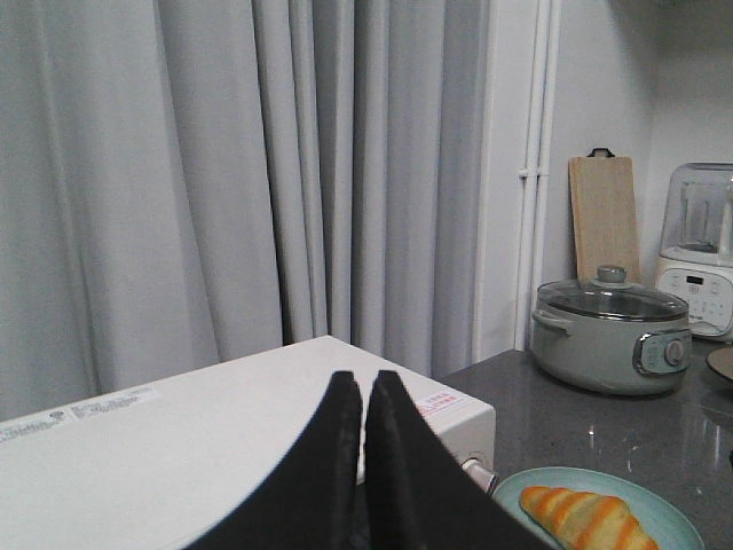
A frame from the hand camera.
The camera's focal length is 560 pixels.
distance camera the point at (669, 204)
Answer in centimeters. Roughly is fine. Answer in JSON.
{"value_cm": 126}
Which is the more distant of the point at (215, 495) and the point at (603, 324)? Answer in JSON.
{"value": "point at (603, 324)"}
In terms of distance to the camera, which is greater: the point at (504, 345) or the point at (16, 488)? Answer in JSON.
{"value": "point at (504, 345)"}
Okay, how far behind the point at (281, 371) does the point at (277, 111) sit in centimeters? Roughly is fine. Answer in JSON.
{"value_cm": 22}
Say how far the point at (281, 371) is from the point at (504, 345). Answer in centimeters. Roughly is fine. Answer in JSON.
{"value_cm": 73}
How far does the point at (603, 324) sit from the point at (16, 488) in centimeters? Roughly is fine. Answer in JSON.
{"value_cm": 79}
